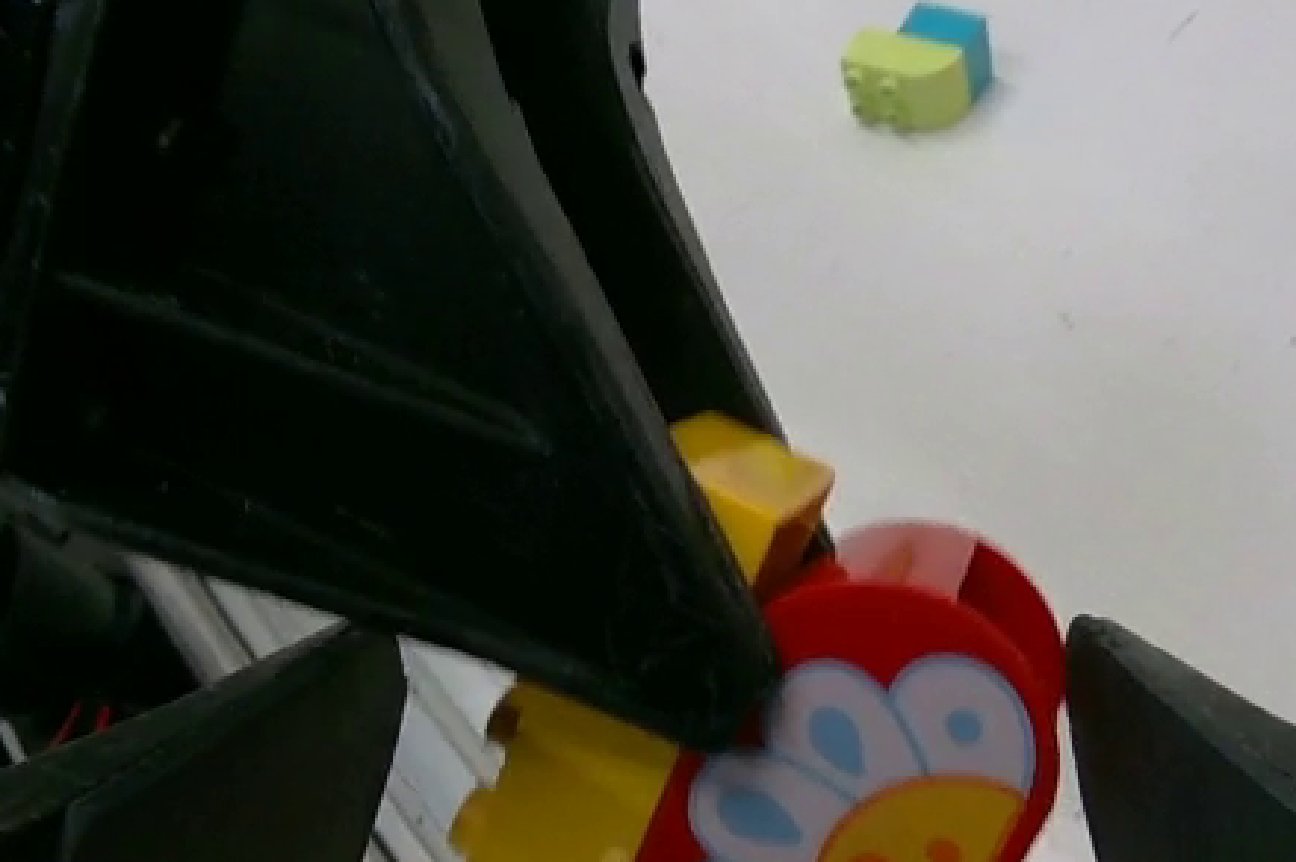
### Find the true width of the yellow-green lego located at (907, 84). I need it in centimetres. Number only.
3.6

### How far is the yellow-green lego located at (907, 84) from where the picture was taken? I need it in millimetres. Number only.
463

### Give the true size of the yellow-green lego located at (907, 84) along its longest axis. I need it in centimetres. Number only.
5.0

